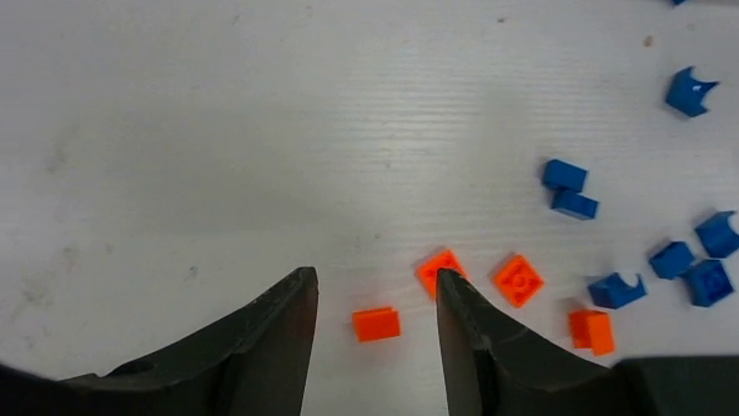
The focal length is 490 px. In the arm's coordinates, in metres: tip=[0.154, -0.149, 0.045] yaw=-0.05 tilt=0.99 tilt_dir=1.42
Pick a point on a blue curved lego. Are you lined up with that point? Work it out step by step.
Blue curved lego: pixel (719, 240)
Going straight down, the gripper lands at: (370, 277)
Error right in the picture ≈ 0.155 m
Error up in the picture ≈ 0.016 m
Picture right, in the arm's axes = (cos(yaw), sin(yaw)) = (cos(-0.05), sin(-0.05)) = (0.999, -0.050)
Picture up, in the arm's axes = (-sin(yaw), cos(yaw)) = (0.050, 0.999)
Move = error right × picture right + error up × picture up = 0.155 × (0.999, -0.050) + 0.016 × (0.050, 0.999) = (0.156, 0.008) m
Target = tip + move = (0.154, -0.149) + (0.156, 0.008) = (0.310, -0.141) m
Length of the move = √(0.156² + 0.008²) = 0.156 m
Lined up (within 0.02 m)? 0.156 ≥ 0.02, so no
